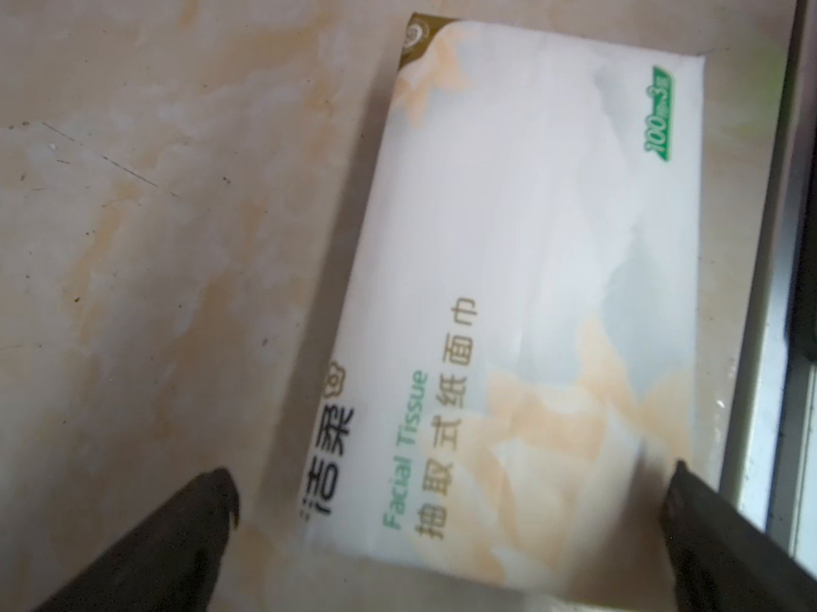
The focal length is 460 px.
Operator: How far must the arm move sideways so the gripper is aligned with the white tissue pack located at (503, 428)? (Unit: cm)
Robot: About 1.3cm right, I think.
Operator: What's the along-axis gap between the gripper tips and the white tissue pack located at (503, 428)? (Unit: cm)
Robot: Estimated 0.7cm.
